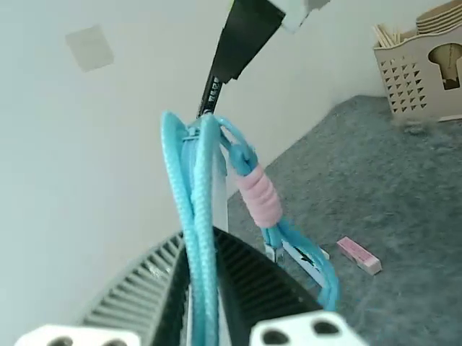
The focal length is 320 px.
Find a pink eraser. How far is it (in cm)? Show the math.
Location: (359, 254)
Opposite edges: (338, 241), (380, 271)
Span in pixels = √((380 − 338)² + (271 − 241)²) = 52 px
Physical span ≈ 6.0 cm
Depth = focal length × physical span / span in pixels = 320 × 6.0 / 52 = 36.9 cm
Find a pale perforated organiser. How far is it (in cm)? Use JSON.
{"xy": [423, 64], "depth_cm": 52.4}
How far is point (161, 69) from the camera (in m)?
0.559
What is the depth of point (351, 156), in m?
0.591
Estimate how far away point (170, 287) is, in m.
0.090
